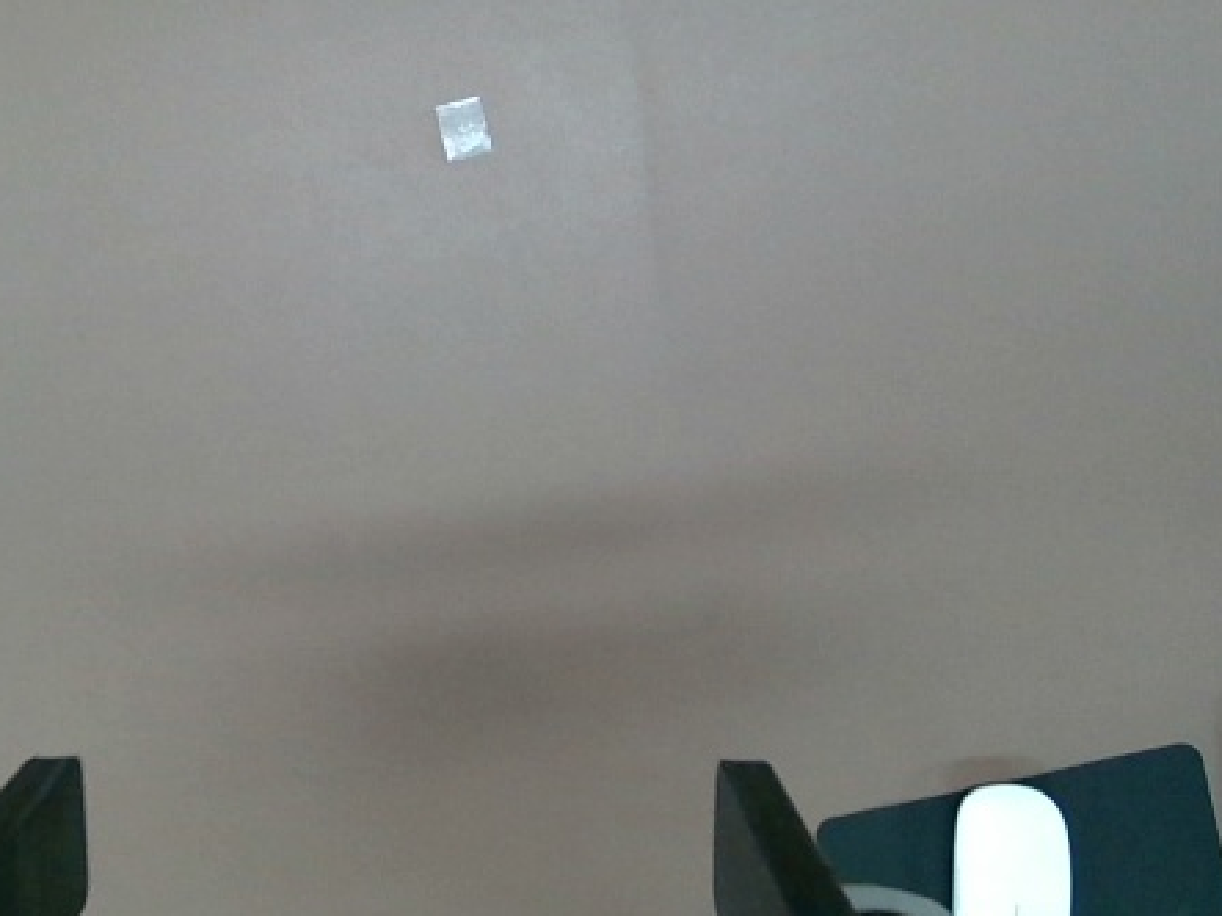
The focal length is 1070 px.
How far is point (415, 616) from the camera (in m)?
0.583
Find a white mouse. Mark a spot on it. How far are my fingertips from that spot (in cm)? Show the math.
Where the fingertips would meet: at (402, 786), depth ≈ 16.4 cm
White mouse: at (1008, 864), depth ≈ 55.5 cm
Forward = object depth − fingertip depth = 55.5 − 16.4 = 39.1 cm
Right of the fingertips ≈ 29.2 cm
Down from the fingertips ≈ 19.1 cm
Straight-line distance = √(forward² + right² + down²) = √(39.1² + 29.2² + 19.1²) = 52.4 cm
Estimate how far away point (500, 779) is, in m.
0.588
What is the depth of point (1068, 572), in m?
0.558
